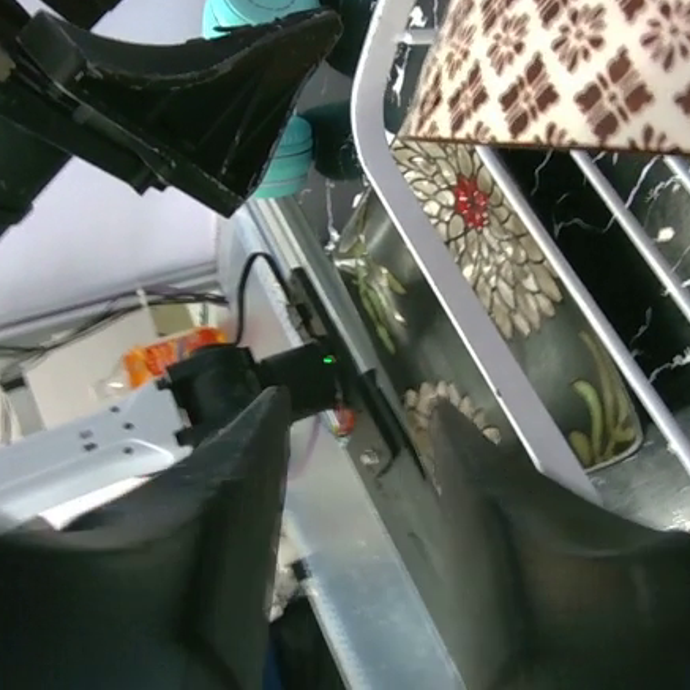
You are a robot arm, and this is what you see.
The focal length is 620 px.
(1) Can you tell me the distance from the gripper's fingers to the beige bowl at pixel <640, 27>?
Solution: 0.096 m
